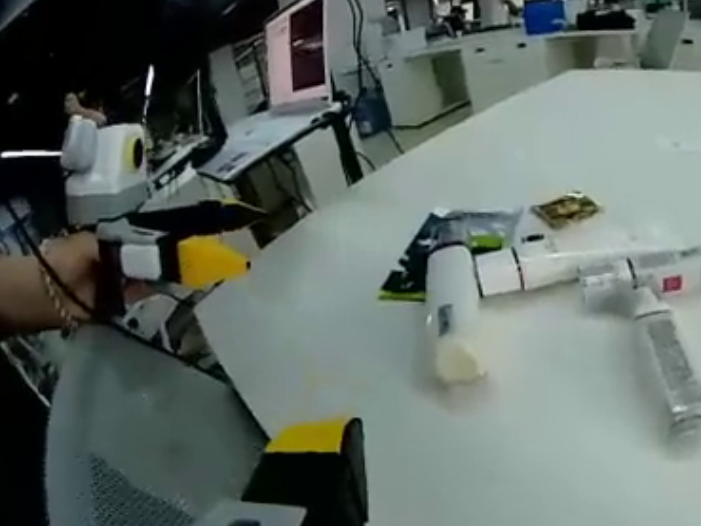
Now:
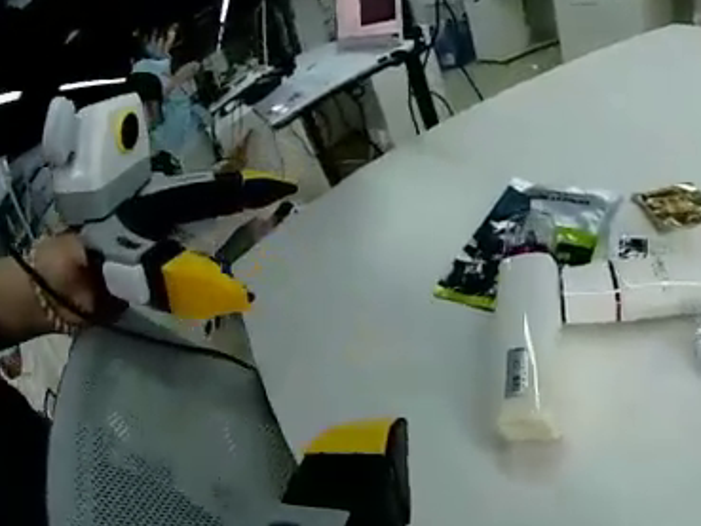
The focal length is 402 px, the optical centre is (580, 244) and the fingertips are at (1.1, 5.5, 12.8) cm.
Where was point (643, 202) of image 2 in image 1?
[540, 211]
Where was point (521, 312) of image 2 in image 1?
[446, 287]
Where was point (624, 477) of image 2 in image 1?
[538, 395]
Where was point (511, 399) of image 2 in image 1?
[444, 338]
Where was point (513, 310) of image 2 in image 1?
[440, 286]
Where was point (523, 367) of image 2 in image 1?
[450, 316]
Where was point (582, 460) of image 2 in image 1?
[504, 388]
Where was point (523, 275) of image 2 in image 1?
[445, 262]
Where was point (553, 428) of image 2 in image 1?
[479, 364]
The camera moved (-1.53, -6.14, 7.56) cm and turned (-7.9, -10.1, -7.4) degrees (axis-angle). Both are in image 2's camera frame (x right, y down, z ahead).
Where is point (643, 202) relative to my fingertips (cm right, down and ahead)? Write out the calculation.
Same point in image 1: (540, 211)
Lens distortion: small
Without the rotation = (540, 211) rotated by (7.9, 10.1, 7.4) degrees = (619, 154)
Shift in y = 154 − 202 = -48 px
Pixels from centre = 154 − 244 = -90 px
Depth = (focal length × move down − pixels from centre × move ahead) ÷ shift = (402 × (-6.14) − (-90) × 7.56) ÷ (-48) = (-2468.28 − (-680.4)) ÷ (-48) = -1787.88 ÷ (-48) = 37.2 cm
Right of the camera = (x − centre x) × depth ÷ focal length = (643 − 580) × 37.2 ÷ 402 = 5.8 cm
Down from the camera = (y − centre y) × depth ÷ focal length = (202 − 244) × 37.2 ÷ 402 = -3.9 cm
From the fingertips = (right, down, depth) − fingertips = (5.8, -3.9, 37.2) − (1.1, 5.5, 12.8) = (4.7, -9.4, 24.4) cm
Between the fingers? no
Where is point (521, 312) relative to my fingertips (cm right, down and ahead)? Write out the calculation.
Same point in image 1: (446, 287)
Lens distortion: small
Without the rotation = (446, 287) rotated by (7.9, 10.1, 7.4) degrees = (521, 218)
Shift in y = 218 − 312 = -94 px
Pixels from centre = 218 − 244 = -26 px
Depth = (focal length × move down − pixels from centre × move ahead) ÷ shift = (402 × (-6.14) − (-26) × 7.56) ÷ (-94) = (-2468.28 − (-196.56)) ÷ (-94) = -2271.72 ÷ (-94) = 24.2 cm
Right of the camera = (x − centre x) × depth ÷ focal length = (521 − 580) × 24.2 ÷ 402 = -3.6 cm
Down from the camera = (y − centre y) × depth ÷ focal length = (312 − 244) × 24.2 ÷ 402 = 4.1 cm
From the fingertips = (right, down, depth) − fingertips = (-3.6, 4.1, 24.2) − (1.1, 5.5, 12.8) = (-4.7, -1.4, 11.4) cm
Between the fingers? no
